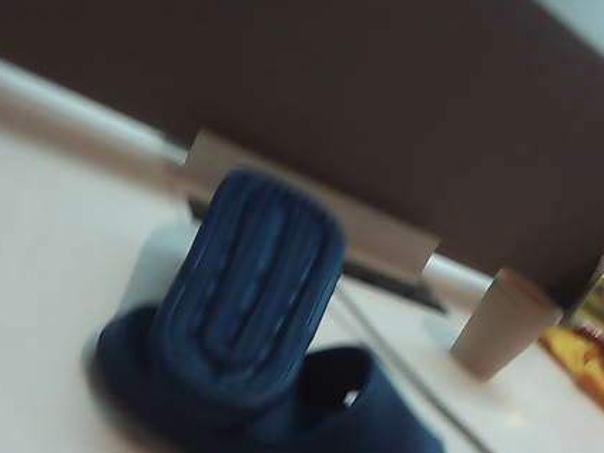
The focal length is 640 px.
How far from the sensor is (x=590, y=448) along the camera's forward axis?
0.71 meters

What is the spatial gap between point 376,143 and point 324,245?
1.020 ft

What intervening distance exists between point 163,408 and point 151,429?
28 millimetres

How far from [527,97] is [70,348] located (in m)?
0.64

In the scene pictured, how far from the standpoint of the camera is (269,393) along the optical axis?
1.159ft

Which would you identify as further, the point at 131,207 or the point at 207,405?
the point at 131,207

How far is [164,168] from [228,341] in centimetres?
37.9

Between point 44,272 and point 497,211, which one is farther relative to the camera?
point 497,211

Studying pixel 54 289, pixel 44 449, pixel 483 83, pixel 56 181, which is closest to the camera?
pixel 44 449

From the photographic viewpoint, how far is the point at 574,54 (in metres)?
0.80

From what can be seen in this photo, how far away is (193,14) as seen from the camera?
64.6 centimetres

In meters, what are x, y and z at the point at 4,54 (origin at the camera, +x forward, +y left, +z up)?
(0.618, 0.281, 0.162)

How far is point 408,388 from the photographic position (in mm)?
590

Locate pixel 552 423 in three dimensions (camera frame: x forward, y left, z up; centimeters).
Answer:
(70.6, -27.2, -21.6)

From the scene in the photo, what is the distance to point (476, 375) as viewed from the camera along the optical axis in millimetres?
701

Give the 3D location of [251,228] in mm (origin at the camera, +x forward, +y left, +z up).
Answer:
(482, 38, -2)

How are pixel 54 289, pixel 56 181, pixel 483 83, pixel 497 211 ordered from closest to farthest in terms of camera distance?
pixel 54 289 < pixel 56 181 < pixel 483 83 < pixel 497 211

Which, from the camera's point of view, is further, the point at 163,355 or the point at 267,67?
the point at 267,67

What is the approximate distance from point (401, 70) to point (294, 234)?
12.67 inches

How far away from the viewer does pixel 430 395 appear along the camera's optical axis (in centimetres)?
60.1

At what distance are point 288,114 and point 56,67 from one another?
9.72 inches

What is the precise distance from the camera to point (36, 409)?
0.33 metres

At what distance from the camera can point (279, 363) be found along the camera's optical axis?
0.38 meters
